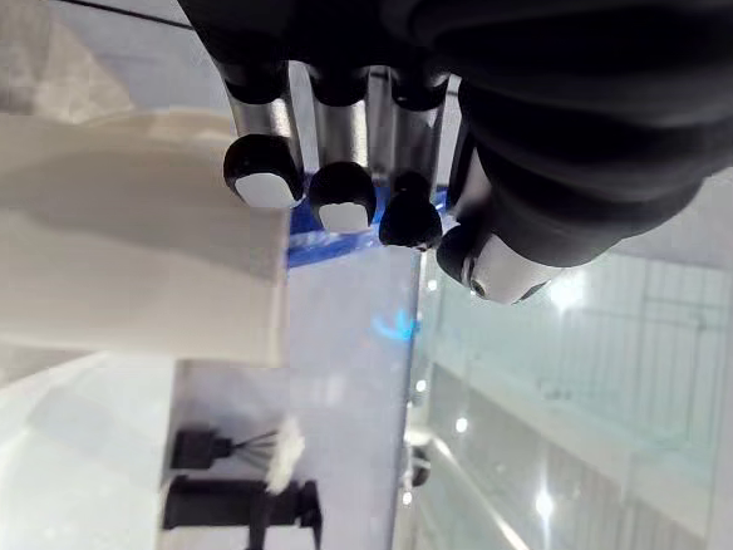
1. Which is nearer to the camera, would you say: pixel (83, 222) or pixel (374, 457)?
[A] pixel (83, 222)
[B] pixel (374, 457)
A
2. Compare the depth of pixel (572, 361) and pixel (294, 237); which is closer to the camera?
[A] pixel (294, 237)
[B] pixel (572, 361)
A
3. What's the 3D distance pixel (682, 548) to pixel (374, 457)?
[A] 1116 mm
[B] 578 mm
B
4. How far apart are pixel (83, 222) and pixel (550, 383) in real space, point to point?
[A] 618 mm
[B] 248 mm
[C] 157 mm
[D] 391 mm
A
